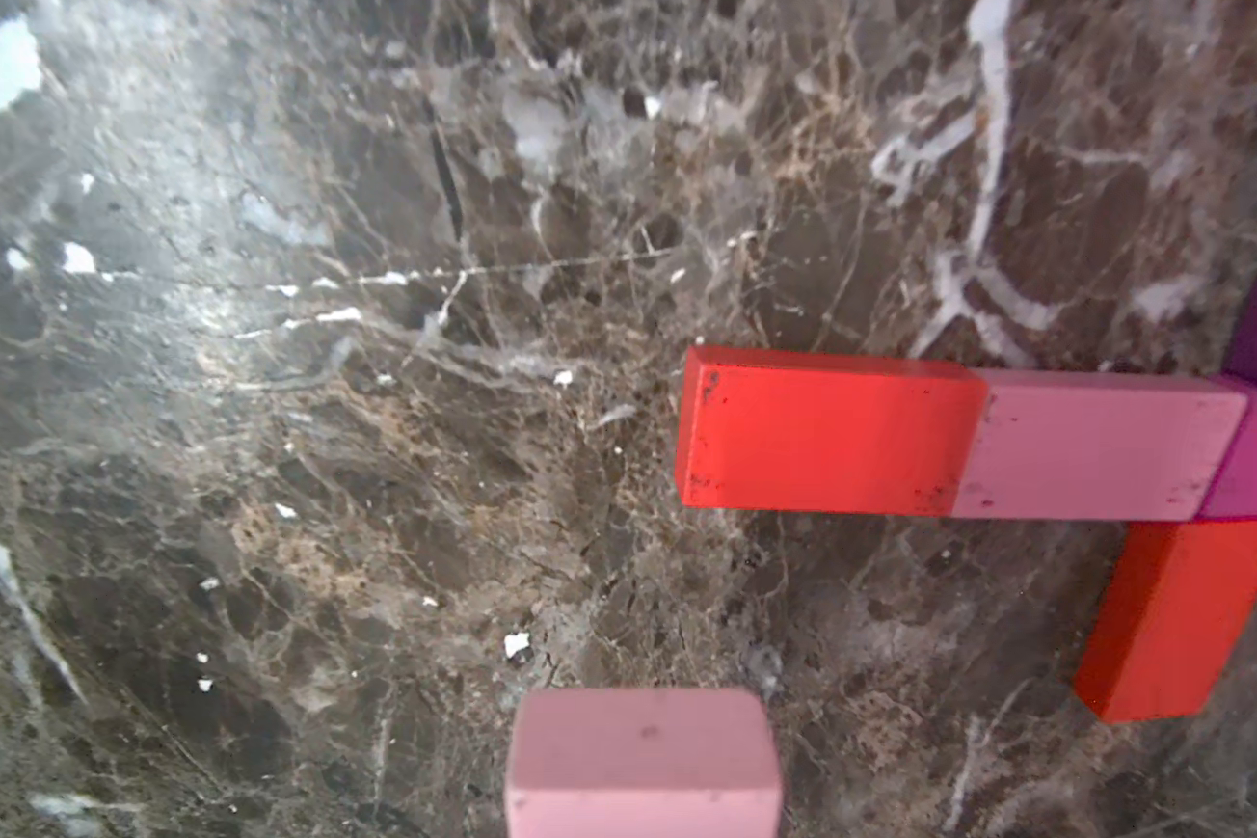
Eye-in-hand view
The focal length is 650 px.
How far away does the pale pink block at [646, 789] sit from the point where this was shot in mm? Roughly is fine. Answer: About 68 mm from the camera.
Quick one: is the red block at [806, 432] under 50 mm wide? Answer: Yep
distance camera the red block at [806, 432]
[mm] Roughly is fine. Answer: Its depth is about 134 mm.
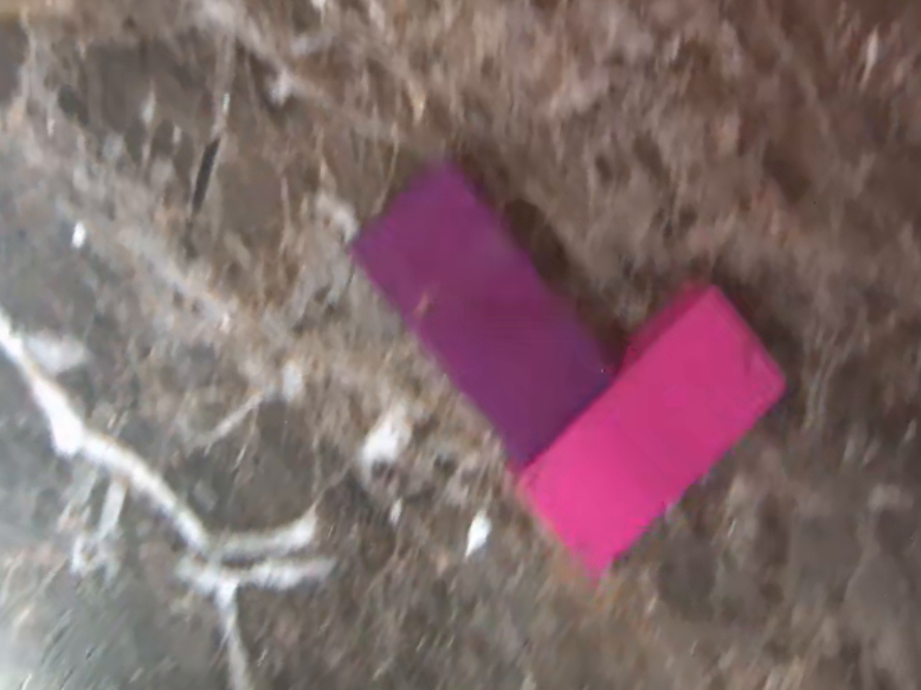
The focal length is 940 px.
How far away does the pink block at [696, 385] sit from the point where this was shot in mm? Roughly is fine. Answer: About 210 mm from the camera.
Quick one: is the pink block at [696, 385] under 58 mm wide? Answer: Yep
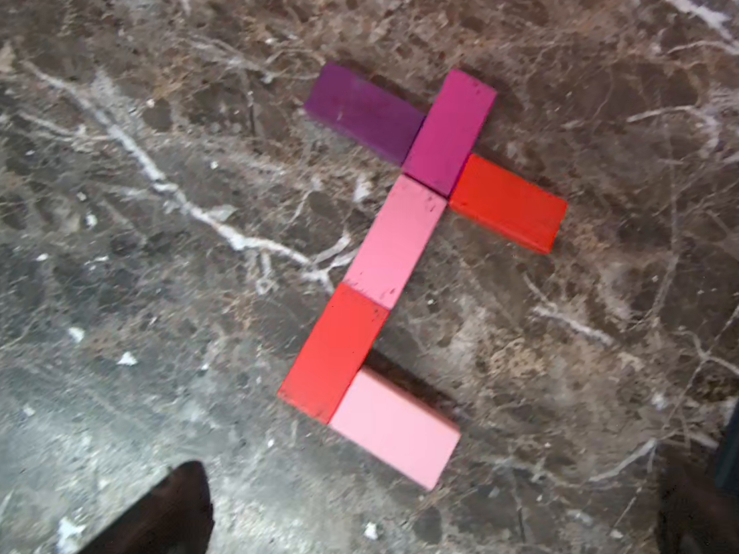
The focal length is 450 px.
How far away does the purple block at [349, 104] sit from the point where this was shot in mm? Roughly is fine. Answer: About 240 mm from the camera.
Quick one: is the purple block at [349, 104] under 56 mm wide? Answer: Yep
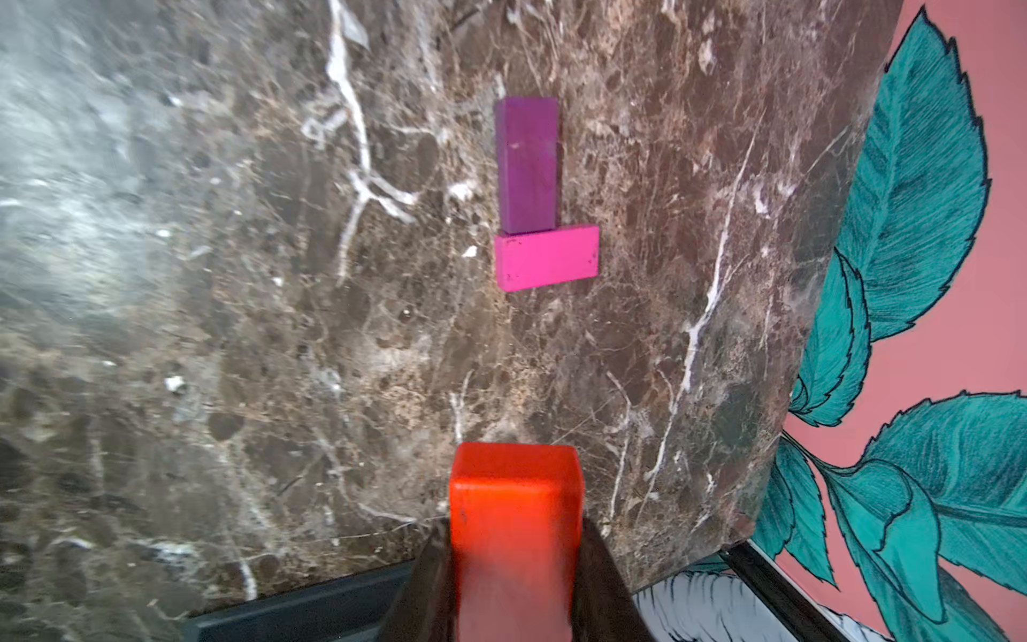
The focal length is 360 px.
How far away does the dark purple block at [526, 116] sit from the point where this was shot in mm? Roughly is fine. Answer: About 177 mm from the camera.
Quick one: is the dark purple block at [526, 116] under 20 mm wide? Answer: Nope
